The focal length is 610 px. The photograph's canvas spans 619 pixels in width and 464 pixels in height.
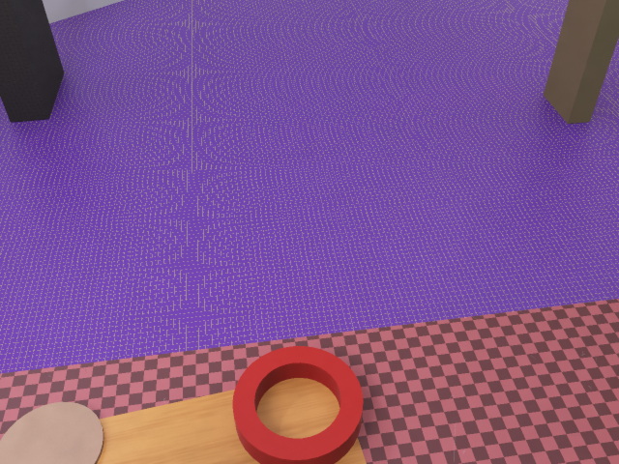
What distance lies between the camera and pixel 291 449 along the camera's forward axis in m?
0.500

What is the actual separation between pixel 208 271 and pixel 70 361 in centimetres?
39.7

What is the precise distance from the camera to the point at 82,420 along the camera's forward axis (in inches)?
21.45

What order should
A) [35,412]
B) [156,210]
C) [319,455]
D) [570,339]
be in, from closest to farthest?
[319,455] → [35,412] → [570,339] → [156,210]

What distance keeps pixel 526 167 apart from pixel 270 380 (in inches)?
61.77

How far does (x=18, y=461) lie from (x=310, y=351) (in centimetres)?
26.6

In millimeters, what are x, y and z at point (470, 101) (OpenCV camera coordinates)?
(586, -477, 2226)

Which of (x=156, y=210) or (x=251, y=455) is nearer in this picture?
(x=251, y=455)

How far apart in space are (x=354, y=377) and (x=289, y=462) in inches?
3.80

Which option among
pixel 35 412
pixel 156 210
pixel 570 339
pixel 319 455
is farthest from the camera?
pixel 156 210

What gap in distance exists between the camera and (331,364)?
1.842 feet

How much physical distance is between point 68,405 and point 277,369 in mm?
192

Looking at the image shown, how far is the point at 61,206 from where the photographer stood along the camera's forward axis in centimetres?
180.3

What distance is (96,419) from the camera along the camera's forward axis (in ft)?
1.789

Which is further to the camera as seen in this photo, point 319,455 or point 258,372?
point 258,372

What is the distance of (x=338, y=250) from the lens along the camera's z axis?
5.407 feet

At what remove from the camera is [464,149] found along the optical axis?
1.997 meters

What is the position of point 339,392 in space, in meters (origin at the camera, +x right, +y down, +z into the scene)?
(0.027, 0.143, 0.542)

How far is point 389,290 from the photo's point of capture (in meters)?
1.539

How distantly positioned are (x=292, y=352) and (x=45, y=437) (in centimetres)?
22.7

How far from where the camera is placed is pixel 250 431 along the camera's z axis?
0.512 m

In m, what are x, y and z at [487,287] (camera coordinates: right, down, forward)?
(0.450, 0.140, 1.542)
